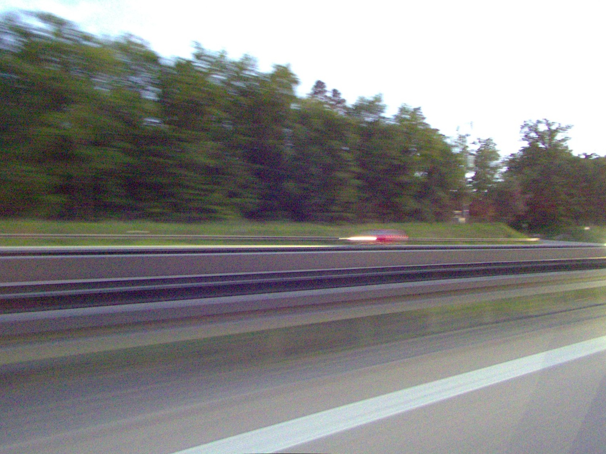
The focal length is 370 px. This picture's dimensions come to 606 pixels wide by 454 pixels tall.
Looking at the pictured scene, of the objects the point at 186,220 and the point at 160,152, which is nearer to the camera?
the point at 186,220

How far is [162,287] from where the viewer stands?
4.79 metres

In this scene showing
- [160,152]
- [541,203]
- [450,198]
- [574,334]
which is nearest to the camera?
[574,334]

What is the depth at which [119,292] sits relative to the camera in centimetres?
454

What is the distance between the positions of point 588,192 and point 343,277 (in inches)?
3726

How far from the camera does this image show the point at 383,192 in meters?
50.4

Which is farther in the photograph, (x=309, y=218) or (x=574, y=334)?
(x=309, y=218)

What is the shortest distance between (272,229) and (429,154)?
2663cm

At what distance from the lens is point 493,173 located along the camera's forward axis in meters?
60.1

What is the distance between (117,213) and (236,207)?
39.8 feet

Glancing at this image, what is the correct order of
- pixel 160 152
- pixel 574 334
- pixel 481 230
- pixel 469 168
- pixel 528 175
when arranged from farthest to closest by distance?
pixel 528 175 > pixel 469 168 > pixel 481 230 > pixel 160 152 > pixel 574 334

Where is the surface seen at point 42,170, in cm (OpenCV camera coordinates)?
(-2212, -466, 3088)

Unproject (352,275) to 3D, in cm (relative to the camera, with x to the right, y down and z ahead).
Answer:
(84, 79, 637)

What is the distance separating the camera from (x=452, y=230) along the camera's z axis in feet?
162

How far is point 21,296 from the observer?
4.01m

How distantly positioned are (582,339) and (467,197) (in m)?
55.3

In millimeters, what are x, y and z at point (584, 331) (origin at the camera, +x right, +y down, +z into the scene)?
(4173, 1503, 5692)

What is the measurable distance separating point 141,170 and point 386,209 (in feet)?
105

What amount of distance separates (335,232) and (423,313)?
3196 centimetres

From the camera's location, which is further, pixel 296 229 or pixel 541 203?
pixel 541 203

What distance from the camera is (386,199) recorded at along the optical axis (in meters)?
54.0

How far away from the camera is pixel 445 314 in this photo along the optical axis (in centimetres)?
678

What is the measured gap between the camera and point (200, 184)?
40328 millimetres
